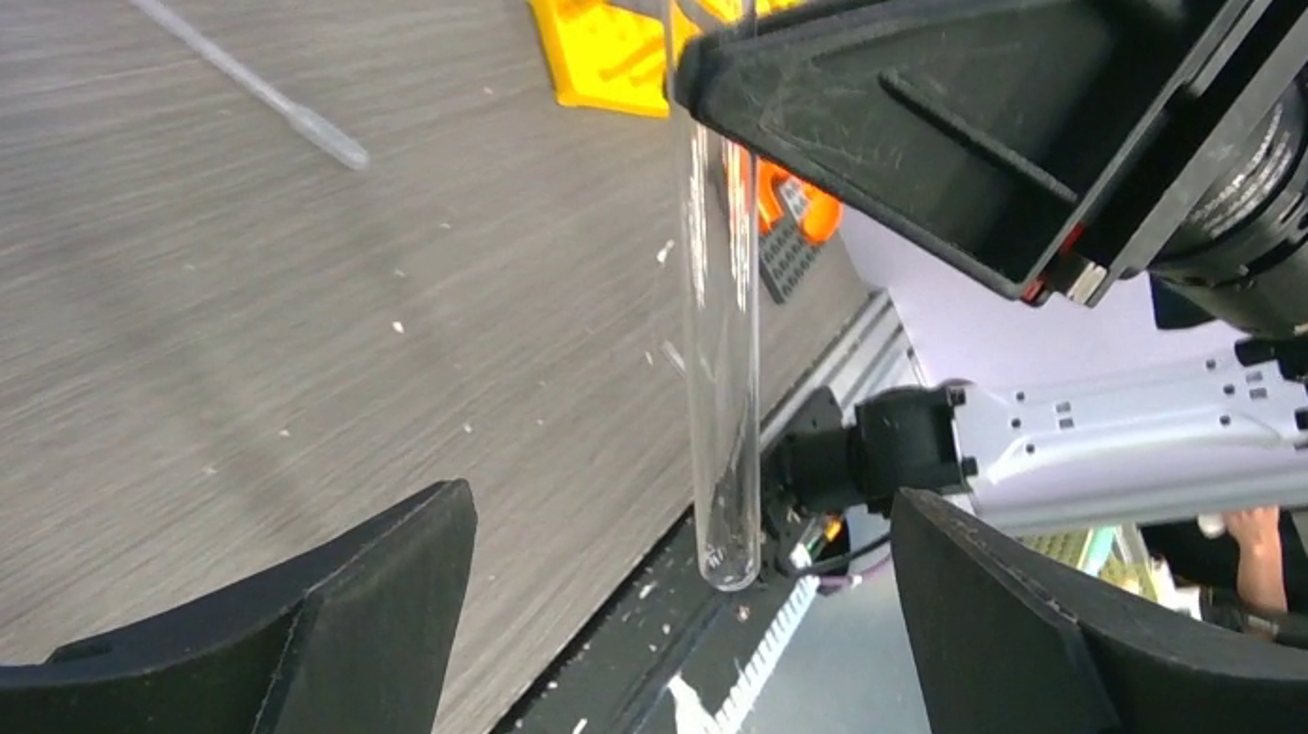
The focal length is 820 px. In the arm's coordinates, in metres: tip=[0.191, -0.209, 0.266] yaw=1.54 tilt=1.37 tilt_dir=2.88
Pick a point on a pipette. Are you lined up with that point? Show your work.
Pipette: at (307, 123)
Where the gripper would land, going straight down: (177, 614)
Offset right in the image ≈ 0.003 m
Offset up in the image ≈ 0.232 m
Image right, in the arm's axes = (cos(yaw), sin(yaw)) = (cos(1.54), sin(1.54)) = (0.031, 1.000)
Image up, in the arm's axes = (-sin(yaw), cos(yaw)) = (-1.000, 0.031)
Move = offset right · image right + offset up · image up = 0.003 · (0.031, 1.000) + 0.232 · (-1.000, 0.031) = (-0.232, 0.010) m
New position = tip + move = (0.191, -0.209) + (-0.232, 0.010) = (-0.041, -0.199) m
Length of the move = √((-0.232)² + 0.010²) = 0.232 m
Lined up (within 0.02 m)? 0.232 ≥ 0.02, so no
